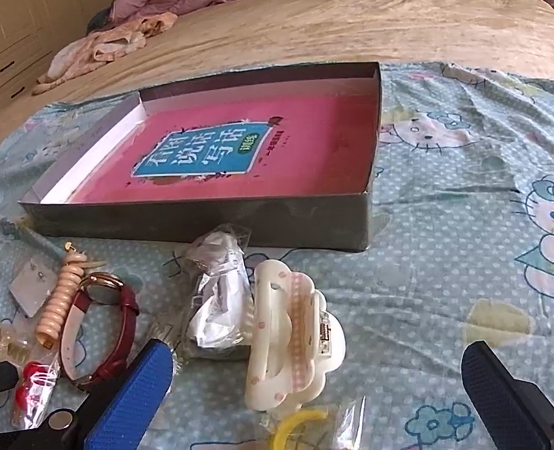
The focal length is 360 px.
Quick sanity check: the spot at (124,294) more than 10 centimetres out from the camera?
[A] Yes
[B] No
A
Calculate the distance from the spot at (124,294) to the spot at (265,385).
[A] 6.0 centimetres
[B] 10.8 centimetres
B
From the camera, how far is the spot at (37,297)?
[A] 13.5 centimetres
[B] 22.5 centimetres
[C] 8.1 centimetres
B
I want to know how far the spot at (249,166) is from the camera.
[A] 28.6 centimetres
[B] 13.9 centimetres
A
